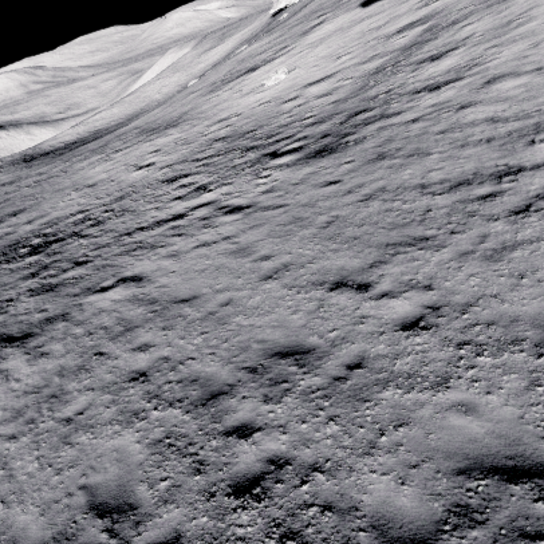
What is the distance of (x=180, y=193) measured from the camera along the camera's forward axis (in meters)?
19.8

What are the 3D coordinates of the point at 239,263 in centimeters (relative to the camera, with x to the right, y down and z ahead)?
(-101, -24, 1233)

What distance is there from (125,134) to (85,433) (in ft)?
128

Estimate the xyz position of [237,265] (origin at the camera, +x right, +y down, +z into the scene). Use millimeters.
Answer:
(-1035, -166, 12226)

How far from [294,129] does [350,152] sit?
18.9 ft

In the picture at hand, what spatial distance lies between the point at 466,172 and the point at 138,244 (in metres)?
11.3

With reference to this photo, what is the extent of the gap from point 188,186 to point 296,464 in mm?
16080

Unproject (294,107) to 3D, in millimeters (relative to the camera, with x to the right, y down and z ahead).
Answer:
(1073, -8994, 24047)

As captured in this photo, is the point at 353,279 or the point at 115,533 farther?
the point at 353,279

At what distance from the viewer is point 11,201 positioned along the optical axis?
112ft

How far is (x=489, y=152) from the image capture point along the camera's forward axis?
498 inches

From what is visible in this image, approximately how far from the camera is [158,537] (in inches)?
233

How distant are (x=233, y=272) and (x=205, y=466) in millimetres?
6097

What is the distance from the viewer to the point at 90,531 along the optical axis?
6.30 m

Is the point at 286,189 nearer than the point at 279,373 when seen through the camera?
No

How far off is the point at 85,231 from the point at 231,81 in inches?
939

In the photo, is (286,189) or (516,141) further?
(286,189)

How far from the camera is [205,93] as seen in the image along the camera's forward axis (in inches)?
1542

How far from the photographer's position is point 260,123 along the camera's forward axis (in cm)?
2426

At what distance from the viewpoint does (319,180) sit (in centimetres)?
1535

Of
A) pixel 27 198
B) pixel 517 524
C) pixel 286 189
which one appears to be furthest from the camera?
pixel 27 198

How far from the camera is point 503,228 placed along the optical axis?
31.8 feet

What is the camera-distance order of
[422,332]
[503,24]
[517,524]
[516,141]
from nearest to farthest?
1. [517,524]
2. [422,332]
3. [516,141]
4. [503,24]
